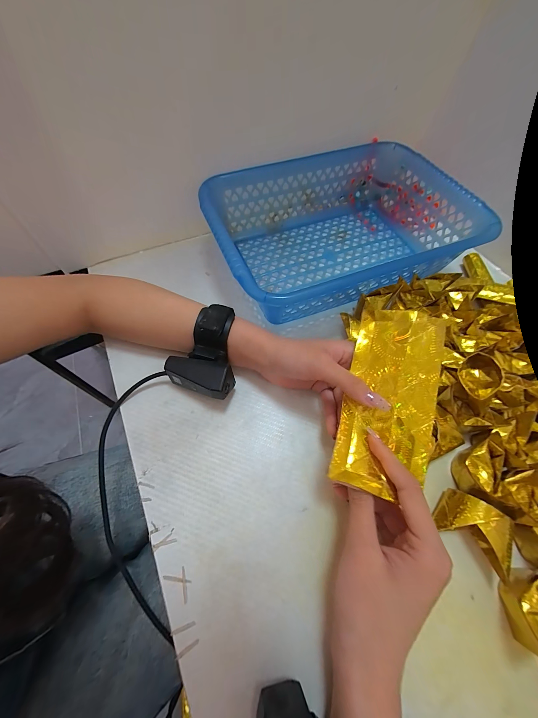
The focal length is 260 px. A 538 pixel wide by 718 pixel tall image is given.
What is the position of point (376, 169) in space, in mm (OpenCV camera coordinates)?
(175, -308, 417)

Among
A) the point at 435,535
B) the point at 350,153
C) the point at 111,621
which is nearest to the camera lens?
the point at 435,535

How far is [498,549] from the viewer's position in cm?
20.3

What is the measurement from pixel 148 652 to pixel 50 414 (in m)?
1.065

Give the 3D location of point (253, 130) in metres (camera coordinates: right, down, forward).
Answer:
(-0.015, -0.227, 0.254)

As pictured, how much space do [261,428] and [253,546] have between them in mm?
101

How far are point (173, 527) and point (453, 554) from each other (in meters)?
0.246

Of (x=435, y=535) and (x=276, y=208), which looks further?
(x=276, y=208)

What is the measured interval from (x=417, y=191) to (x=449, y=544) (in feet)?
1.480

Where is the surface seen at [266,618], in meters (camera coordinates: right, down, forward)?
(-0.002, 0.201, 0.199)

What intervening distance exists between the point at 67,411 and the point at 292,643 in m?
1.181

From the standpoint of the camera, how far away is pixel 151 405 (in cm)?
27.8

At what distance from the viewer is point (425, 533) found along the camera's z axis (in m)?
0.166

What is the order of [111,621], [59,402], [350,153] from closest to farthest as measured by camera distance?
1. [111,621]
2. [350,153]
3. [59,402]

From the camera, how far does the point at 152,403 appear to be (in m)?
0.279

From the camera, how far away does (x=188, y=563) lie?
214mm

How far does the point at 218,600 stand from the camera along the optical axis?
0.204 meters

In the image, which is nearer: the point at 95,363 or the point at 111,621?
the point at 111,621

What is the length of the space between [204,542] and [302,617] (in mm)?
94

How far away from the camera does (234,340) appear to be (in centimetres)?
26.1

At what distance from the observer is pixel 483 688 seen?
7.26 inches

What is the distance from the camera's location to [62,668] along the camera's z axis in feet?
0.883

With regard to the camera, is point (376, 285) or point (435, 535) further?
point (376, 285)
